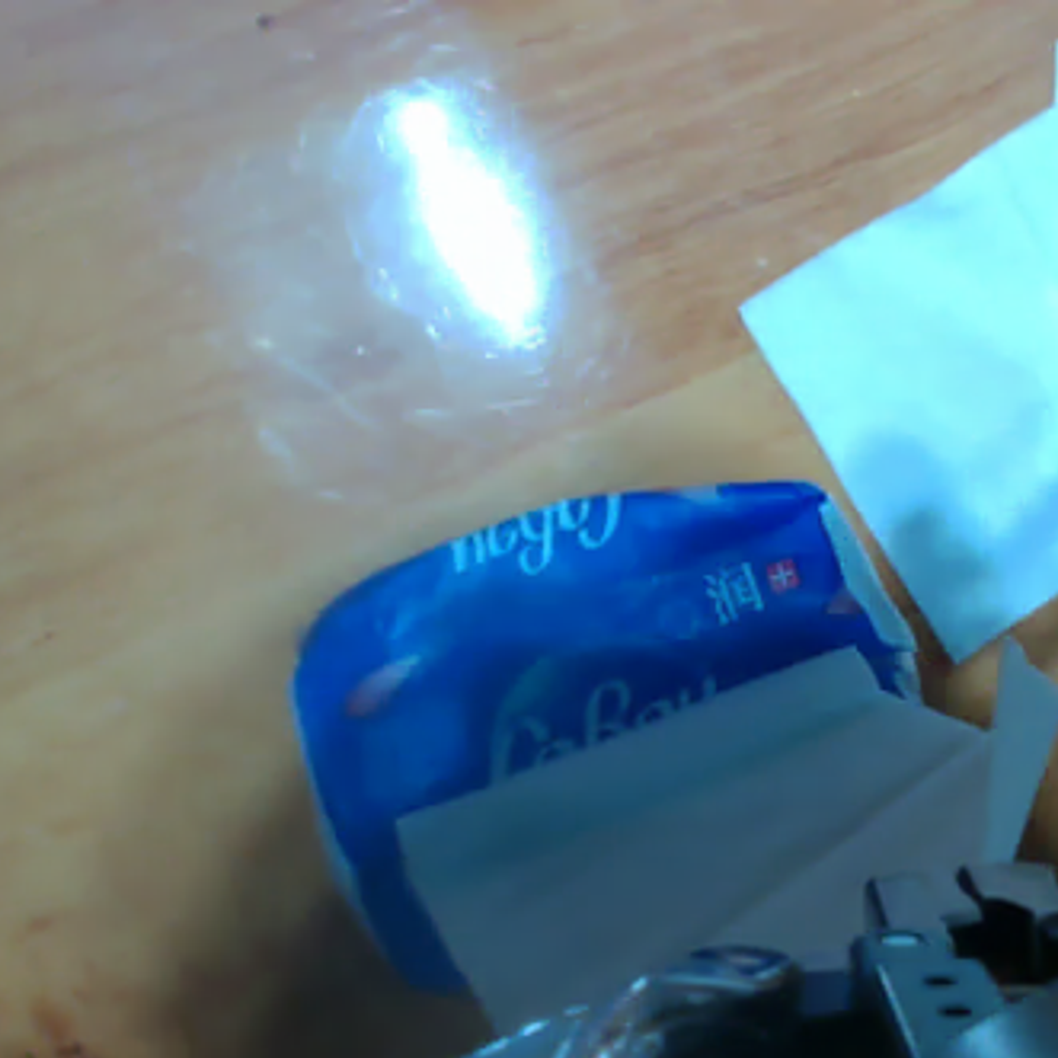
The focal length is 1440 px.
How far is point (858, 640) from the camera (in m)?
0.359
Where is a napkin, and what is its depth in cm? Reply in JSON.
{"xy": [986, 340], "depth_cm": 39.5}
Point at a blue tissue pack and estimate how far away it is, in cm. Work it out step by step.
Location: (615, 605)
Edge pixels: (327, 840), (837, 510)
Size in the image = sqrt((837 - 327)**2 + (840 - 510)**2) = 607 px
Real size ~ 14.4 cm
Distance = focal length * real size / size in the image = 1440 * 14.4 / 607 = 34.2 cm
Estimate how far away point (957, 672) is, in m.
0.407
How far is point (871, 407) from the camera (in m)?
0.392
